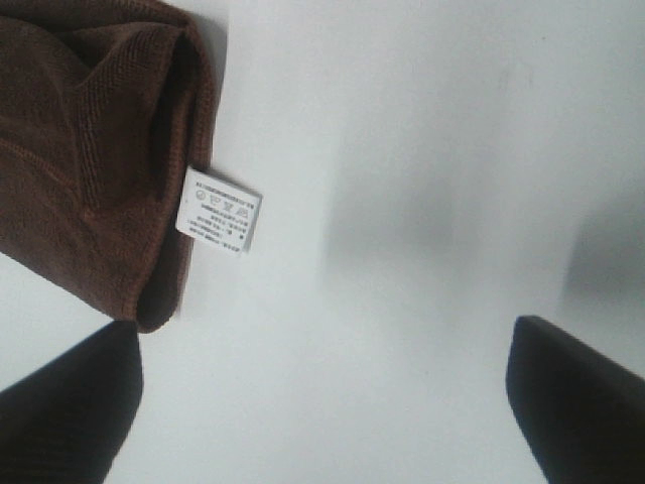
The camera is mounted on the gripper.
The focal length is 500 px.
[INFO] the tag lateral side relative to the gripper: Left
[INFO] forward gap from the jaw tips along the gripper's pointing direction to the tag: 8 cm
[INFO] the towel at pixel <108, 93> sideways correction: Left by 7 cm
[INFO] the towel at pixel <108, 93> depth estimate: 16 cm
